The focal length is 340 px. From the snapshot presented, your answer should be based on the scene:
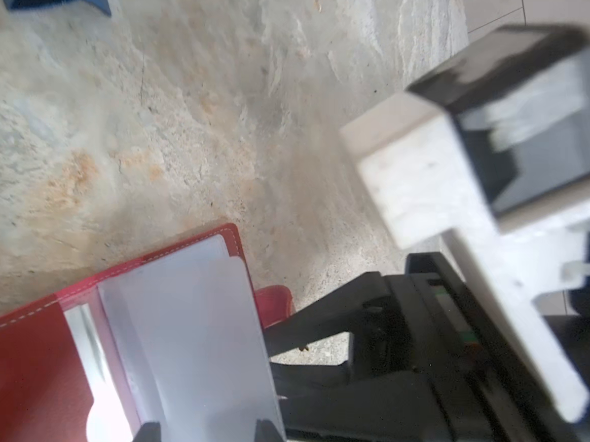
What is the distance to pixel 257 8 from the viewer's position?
0.22 meters

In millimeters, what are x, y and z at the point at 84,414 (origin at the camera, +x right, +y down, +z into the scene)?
(-82, 72, 114)

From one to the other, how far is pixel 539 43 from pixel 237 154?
5.08 inches

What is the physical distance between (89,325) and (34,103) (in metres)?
0.08

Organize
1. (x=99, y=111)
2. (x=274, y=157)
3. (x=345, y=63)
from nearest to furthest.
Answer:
(x=99, y=111) < (x=274, y=157) < (x=345, y=63)

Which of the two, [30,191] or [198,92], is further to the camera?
[198,92]

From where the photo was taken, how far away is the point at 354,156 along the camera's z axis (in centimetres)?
9.0

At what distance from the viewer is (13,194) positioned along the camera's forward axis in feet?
0.34

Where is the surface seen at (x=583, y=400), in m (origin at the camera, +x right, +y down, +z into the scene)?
(0.069, 0.042, 0.103)

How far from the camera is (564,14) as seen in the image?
55.6 cm

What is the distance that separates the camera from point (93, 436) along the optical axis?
0.12 m

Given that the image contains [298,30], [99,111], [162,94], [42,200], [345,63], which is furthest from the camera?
[345,63]

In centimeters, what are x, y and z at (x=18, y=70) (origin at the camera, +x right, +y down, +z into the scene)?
(-10.3, -5.4, 10.8)

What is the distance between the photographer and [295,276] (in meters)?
0.22

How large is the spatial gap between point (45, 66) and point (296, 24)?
0.17 metres

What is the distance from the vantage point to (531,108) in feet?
0.30

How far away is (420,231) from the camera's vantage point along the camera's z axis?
0.09 meters

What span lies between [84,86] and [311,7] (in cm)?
18.9

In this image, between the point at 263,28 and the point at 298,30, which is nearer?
the point at 263,28

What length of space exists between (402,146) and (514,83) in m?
0.03

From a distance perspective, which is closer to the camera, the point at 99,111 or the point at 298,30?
the point at 99,111

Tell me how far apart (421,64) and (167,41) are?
1.042 feet

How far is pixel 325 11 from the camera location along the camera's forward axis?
27.6cm
